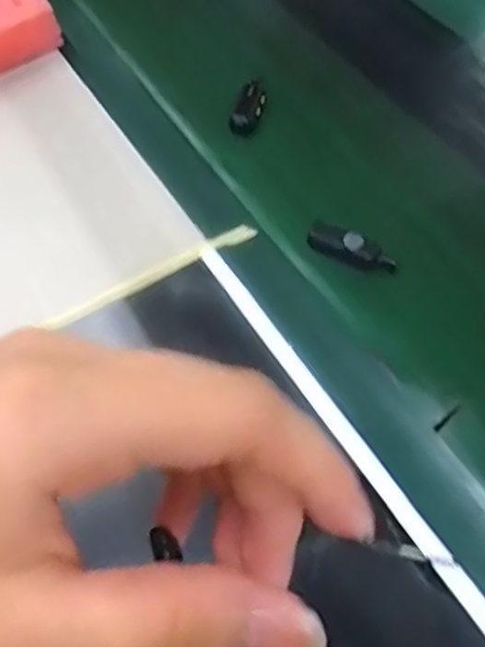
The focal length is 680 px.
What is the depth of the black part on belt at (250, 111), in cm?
50.5
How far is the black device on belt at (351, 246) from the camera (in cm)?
42.4
